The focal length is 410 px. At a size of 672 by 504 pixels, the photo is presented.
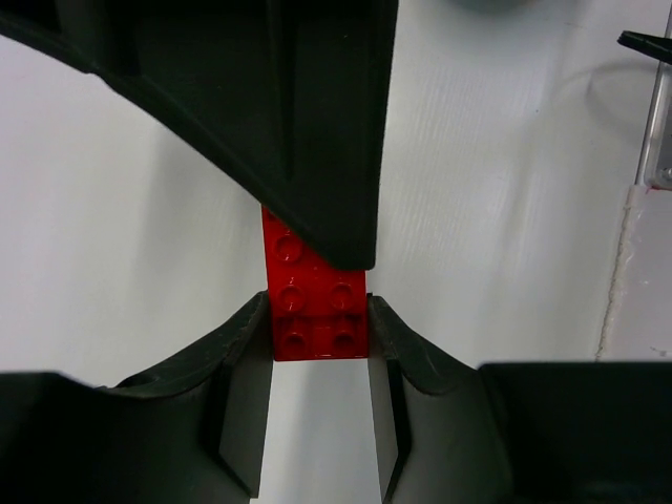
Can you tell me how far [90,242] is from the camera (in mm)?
331

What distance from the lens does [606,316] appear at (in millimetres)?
313

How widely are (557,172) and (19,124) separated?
1.430ft

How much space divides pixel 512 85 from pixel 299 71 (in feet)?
0.939

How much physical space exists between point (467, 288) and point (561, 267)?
0.074 metres

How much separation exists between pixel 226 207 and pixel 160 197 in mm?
55

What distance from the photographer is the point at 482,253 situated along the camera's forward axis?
31.9 centimetres

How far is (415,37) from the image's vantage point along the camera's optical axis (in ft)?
1.068

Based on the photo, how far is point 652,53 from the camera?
297 mm

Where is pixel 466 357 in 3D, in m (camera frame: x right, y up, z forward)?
(0.098, -0.081, 0.317)

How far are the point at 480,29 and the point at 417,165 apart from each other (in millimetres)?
120

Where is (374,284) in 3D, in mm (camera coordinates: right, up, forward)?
(27, -25, 321)

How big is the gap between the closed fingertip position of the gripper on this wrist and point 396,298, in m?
0.180

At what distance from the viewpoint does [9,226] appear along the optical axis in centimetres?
33.4

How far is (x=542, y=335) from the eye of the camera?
0.316m

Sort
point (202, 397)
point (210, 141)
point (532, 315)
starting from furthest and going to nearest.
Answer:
point (532, 315)
point (210, 141)
point (202, 397)

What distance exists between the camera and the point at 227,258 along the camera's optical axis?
0.326 meters

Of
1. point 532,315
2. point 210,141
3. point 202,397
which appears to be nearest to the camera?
point 202,397

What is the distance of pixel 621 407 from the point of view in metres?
0.031

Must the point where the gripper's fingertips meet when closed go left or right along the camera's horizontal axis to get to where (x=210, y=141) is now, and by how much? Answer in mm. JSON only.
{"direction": "left", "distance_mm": 24}

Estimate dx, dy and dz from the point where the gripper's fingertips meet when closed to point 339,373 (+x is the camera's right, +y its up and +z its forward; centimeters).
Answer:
(0.6, -7.6, 17.1)

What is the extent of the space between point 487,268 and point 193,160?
0.248 metres

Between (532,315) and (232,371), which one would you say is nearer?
(232,371)

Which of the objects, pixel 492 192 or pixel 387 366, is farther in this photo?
pixel 492 192

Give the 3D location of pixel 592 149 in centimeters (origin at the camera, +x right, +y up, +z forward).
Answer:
(19.8, 8.0, 31.9)

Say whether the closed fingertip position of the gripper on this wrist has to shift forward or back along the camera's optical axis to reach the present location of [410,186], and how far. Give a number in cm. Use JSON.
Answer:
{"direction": "forward", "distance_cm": 17.3}

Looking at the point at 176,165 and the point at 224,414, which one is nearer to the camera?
the point at 224,414
